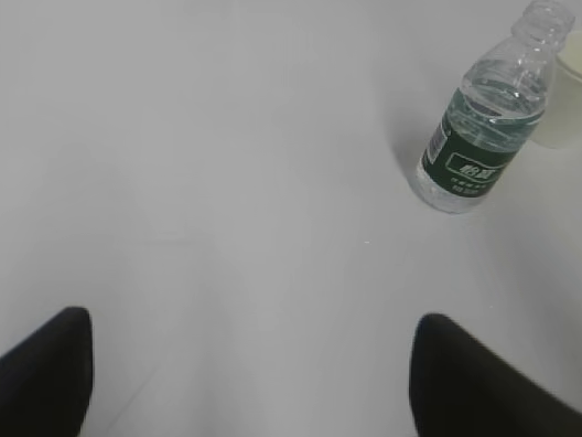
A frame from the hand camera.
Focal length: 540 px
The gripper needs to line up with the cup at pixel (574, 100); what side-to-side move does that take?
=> 0.262 meters to the right, more or less.
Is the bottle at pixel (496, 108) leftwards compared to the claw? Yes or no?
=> No
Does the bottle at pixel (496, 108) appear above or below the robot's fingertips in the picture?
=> The bottle at pixel (496, 108) appears above the robot's fingertips in the picture.
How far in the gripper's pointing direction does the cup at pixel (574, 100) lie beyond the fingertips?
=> Something like 0.344 meters.
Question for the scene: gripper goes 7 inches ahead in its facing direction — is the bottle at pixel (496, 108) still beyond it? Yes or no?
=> Yes
